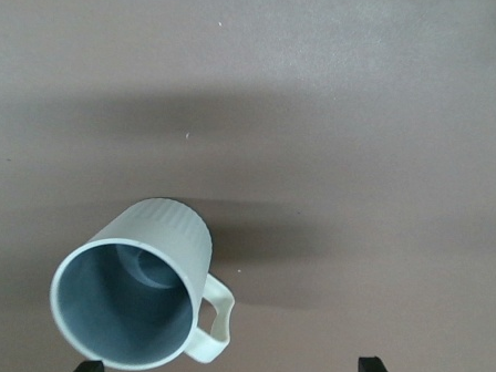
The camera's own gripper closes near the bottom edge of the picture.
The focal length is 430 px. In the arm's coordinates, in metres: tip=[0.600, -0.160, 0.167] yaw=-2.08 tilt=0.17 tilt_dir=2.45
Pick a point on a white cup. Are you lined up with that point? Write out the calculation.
White cup: pixel (127, 292)
Where the gripper would land: (252, 224)
Gap right in the image ≈ -0.092 m
Gap up in the image ≈ -0.044 m
Image right, in the arm's axes = (cos(yaw), sin(yaw)) = (cos(-2.08), sin(-2.08)) = (-0.487, -0.873)
Image up, in the arm's axes = (-sin(yaw), cos(yaw)) = (0.873, -0.487)
Move = gap right * image right + gap up * image up = -0.092 * (-0.487, -0.873) + (-0.044) * (0.873, -0.487) = (0.006, 0.102) m
Target = tip + move = (0.600, -0.160) + (0.006, 0.102) = (0.606, -0.058) m
Distance to move = sqrt(0.006^2 + 0.102^2) = 0.102 m
Lined up (within 0.02 m)? 0.102 >= 0.02, so no
